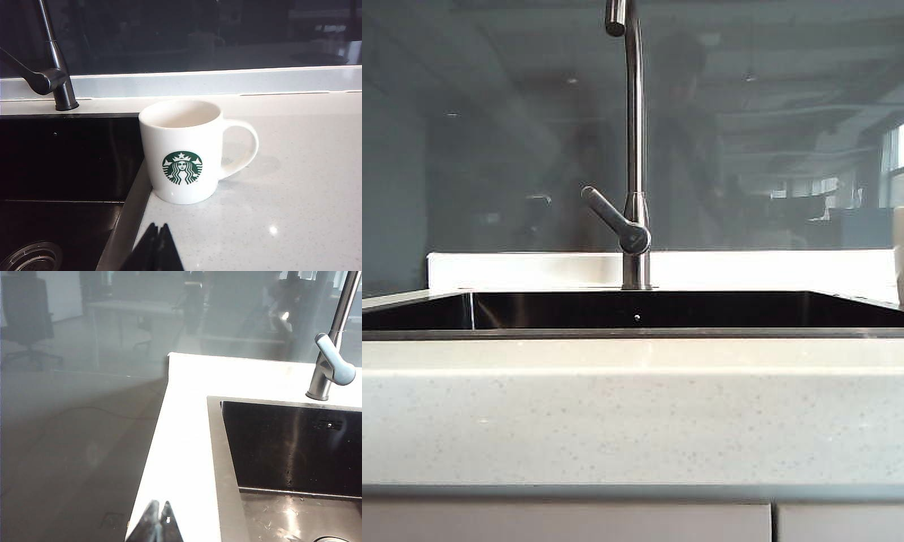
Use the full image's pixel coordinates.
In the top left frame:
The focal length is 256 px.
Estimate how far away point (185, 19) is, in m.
0.544
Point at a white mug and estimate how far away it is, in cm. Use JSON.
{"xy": [184, 149], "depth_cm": 22.2}
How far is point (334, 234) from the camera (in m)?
0.227
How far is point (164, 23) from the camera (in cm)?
55.2
